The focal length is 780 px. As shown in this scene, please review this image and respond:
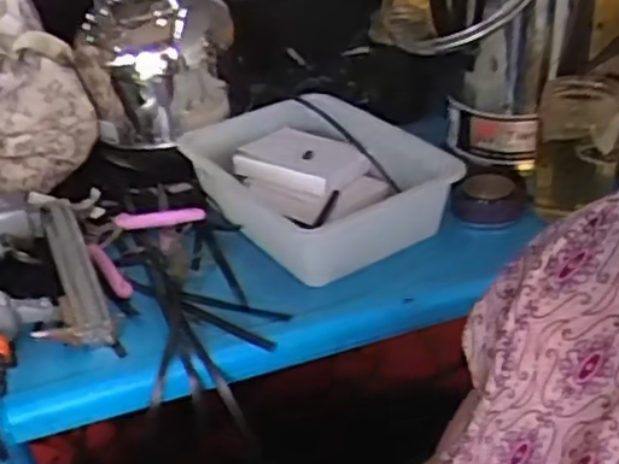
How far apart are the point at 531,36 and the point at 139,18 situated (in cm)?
43.3

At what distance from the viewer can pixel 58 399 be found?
658mm

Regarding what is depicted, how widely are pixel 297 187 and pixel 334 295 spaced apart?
144 millimetres

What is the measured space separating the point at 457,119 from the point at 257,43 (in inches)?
15.12

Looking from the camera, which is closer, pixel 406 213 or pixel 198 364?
pixel 198 364

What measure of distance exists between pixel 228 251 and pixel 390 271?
0.17 metres

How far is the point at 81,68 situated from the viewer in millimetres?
958

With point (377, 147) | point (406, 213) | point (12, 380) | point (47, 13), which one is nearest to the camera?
point (12, 380)

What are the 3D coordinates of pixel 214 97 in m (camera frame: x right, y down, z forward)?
(-0.129, -0.182, 1.062)

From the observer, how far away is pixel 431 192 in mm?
767

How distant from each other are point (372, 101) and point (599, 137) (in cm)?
38.1

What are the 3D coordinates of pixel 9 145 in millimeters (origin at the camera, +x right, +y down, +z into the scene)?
(-344, -100, 885)

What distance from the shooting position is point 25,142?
0.89 metres

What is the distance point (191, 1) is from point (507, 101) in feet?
1.28

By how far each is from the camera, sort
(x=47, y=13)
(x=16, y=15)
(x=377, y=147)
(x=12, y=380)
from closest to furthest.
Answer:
(x=12, y=380) → (x=377, y=147) → (x=16, y=15) → (x=47, y=13)

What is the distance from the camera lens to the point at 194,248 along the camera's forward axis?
82.8cm

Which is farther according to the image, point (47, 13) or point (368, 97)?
point (47, 13)

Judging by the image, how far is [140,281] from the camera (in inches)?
31.20

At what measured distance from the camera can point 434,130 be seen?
3.273 ft

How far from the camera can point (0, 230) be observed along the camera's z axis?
0.80m

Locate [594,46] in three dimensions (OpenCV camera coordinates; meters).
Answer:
(0.296, -0.193, 0.847)

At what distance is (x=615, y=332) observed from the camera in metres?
0.25
